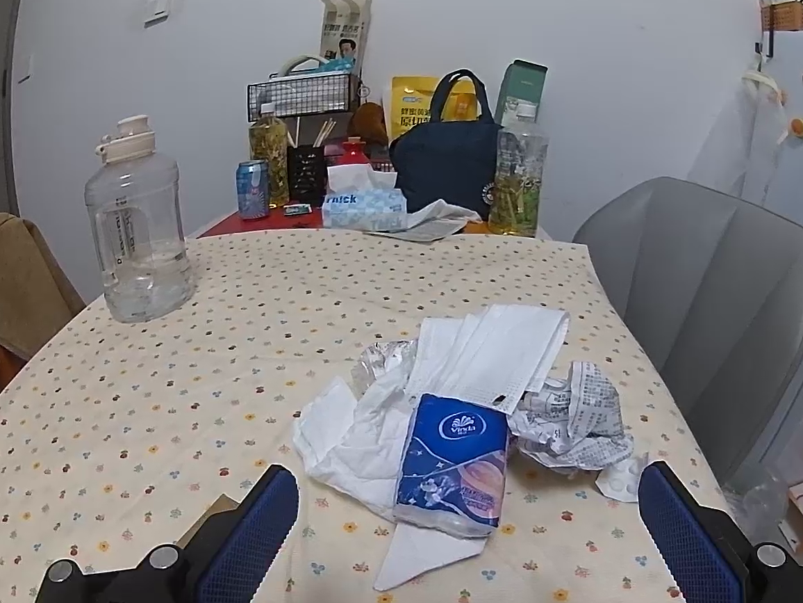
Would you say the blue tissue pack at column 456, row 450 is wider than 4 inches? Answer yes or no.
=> no
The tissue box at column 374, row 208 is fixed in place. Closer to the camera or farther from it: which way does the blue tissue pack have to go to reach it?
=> farther
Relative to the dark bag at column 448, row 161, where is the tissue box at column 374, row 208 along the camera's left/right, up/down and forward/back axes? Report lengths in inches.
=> left by 4.5 inches, then down by 4.6 inches, then back by 3.1 inches
